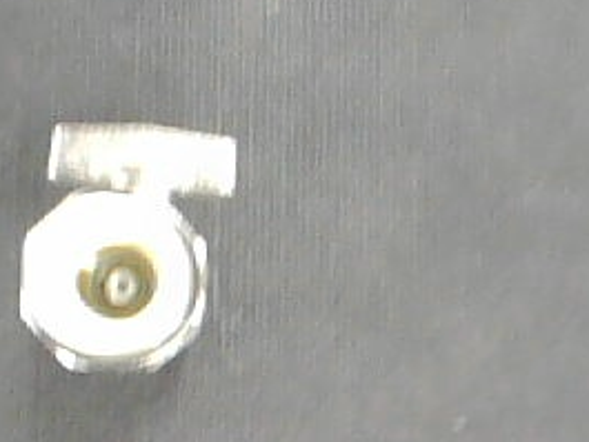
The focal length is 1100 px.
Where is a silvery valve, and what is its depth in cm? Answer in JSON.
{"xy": [114, 260], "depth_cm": 24.1}
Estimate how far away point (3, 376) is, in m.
0.315
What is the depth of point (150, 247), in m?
0.241
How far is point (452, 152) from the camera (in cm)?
32.7
